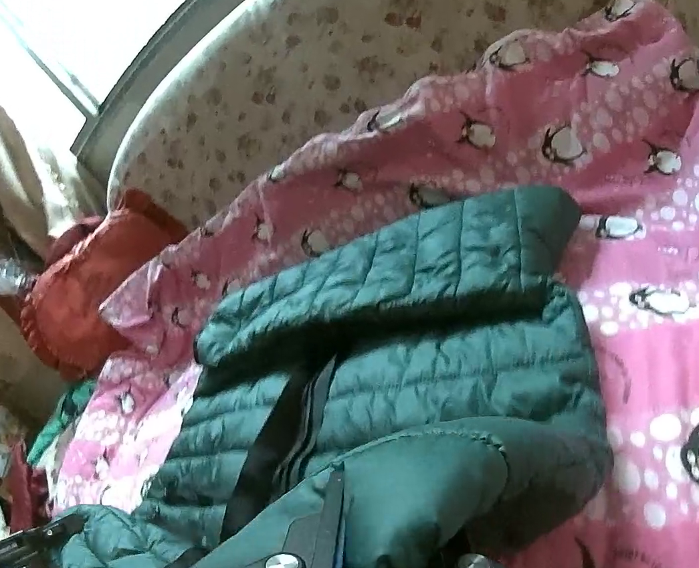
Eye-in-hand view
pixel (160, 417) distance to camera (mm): 604
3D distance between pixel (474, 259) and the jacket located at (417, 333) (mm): 76
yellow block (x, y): not in frame
